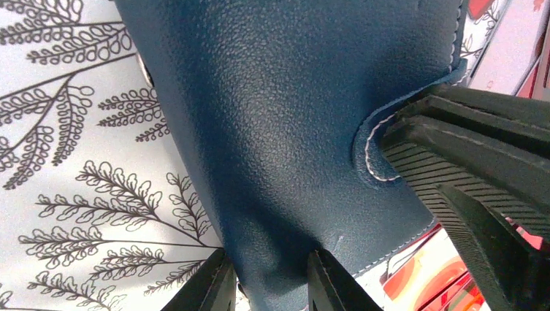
the surface at 454,188 range from camera = 2.9 inches
the surface at 313,150 camera distance = 2.9 inches
closer to viewer the surface at 453,239 vs the surface at 234,162 = the surface at 234,162
lens-to-surface at 228,187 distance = 2.7 inches
